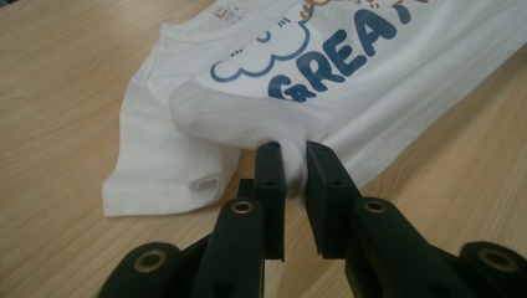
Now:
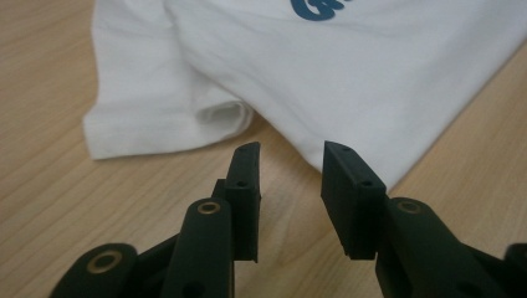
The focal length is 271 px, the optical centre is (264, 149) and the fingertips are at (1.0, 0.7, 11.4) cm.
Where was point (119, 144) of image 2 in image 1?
[127, 206]
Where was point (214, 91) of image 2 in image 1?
[201, 166]
